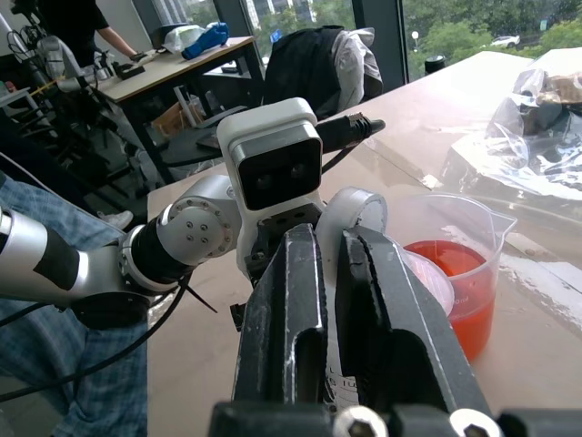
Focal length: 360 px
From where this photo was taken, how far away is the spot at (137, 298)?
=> approximately 32.0 cm
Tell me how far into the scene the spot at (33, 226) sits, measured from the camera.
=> approximately 28.2 cm
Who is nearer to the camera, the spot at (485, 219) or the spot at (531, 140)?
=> the spot at (485, 219)
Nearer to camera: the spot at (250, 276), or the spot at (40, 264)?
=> the spot at (250, 276)
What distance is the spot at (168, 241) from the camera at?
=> approximately 28.5 cm
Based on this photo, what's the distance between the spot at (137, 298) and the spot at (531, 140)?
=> approximately 44.5 cm
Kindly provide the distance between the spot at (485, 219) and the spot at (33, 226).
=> approximately 34.6 cm
